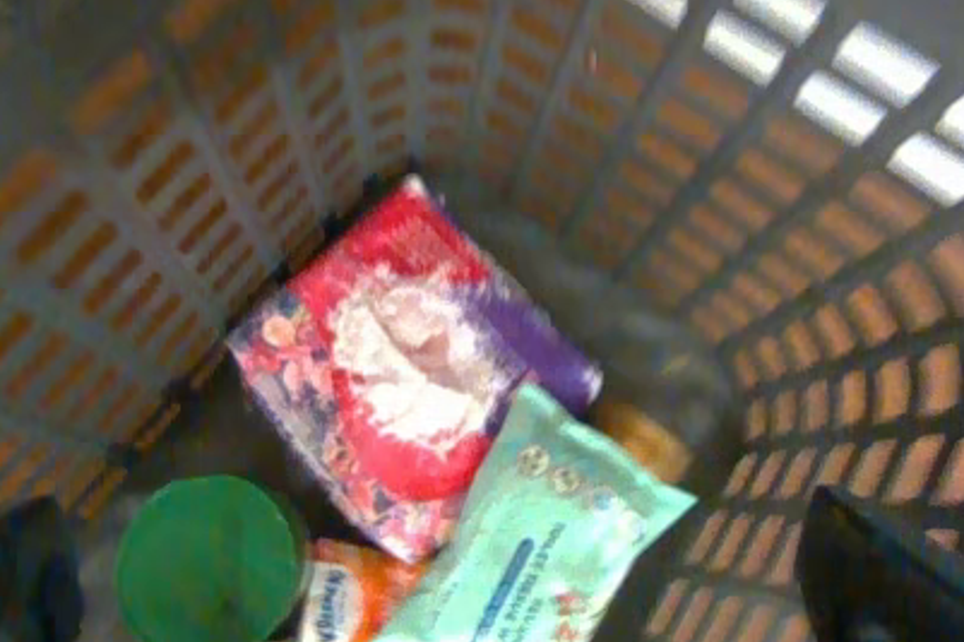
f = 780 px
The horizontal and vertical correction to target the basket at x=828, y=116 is 12.8 centimetres right and 0.2 centimetres up.
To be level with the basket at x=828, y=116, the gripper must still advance 18.4 centimetres.
